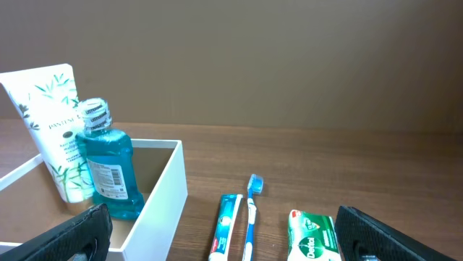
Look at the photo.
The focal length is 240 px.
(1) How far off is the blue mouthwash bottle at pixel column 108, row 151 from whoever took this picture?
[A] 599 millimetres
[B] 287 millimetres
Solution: [B]
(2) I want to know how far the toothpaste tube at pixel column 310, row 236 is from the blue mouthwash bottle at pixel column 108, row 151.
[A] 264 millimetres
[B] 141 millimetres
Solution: [A]
